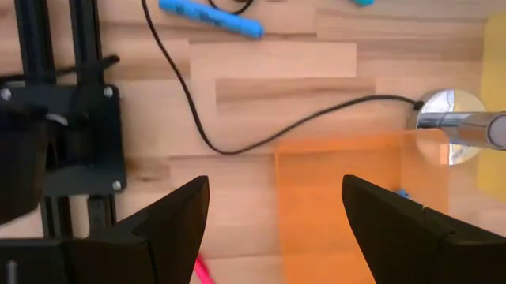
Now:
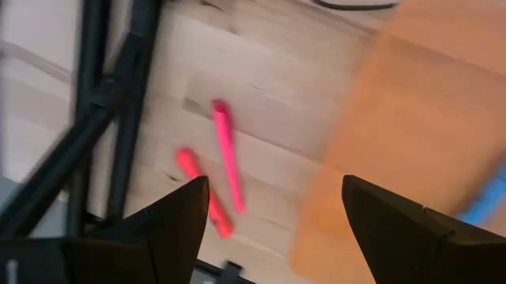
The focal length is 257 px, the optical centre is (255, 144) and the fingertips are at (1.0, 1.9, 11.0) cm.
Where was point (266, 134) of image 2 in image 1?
[229, 252]
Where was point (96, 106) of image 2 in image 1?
out of view
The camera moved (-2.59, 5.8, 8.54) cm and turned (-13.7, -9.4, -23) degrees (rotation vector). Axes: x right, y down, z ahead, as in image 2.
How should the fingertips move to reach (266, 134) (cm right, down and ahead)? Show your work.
In image 1: (229, 252)
Lens distortion: small
Corrected for the turn = (229, 252) rotated by (13.7, 9.4, 23) degrees = (245, 177)
Shift in y = 177 - 134 = 43 px
Pixels from centre = 177 - 144 = 33 px
Depth = (focal length · move down - pixels from centre · move ahead) / shift = (257 · 5.8 - 33 · 8.54) / 43 = (1490.6 - 281.82) / 43 = 1208.78 / 43 = 28.1 cm
Right of the camera = (x - centre x) · depth / focal length = (266 - 255) · 28.1 / 257 = 1.2 cm
Down from the camera = (y - centre y) · depth / focal length = (134 - 144) · 28.1 / 257 = -1.1 cm
Offset = (right, down, depth) - fingertips = (1.2, -1.1, 28.1) - (1.0, 1.9, 11.0) = (0.2, -3.0, 17.1) cm
Would closing now pinch that exact spot? no
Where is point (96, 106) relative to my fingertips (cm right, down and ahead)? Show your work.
In image 1: out of view, so can't triangulate
Estimated depth ≈ 23.1 cm
Right of the camera = (x - centre x) · depth / focal length = (96 - 255) · 23.1 / 257 = -14.3 cm
Down from the camera = (y - centre y) · depth / focal length = (106 - 144) · 23.1 / 257 = -3.4 cm
Offset = (right, down, depth) - fingertips = (-14.3, -3.4, 23.1) - (1.0, 1.9, 11.0) = (-15.3, -5.3, 12.1) cm
Would closing now pinch that exact spot? no
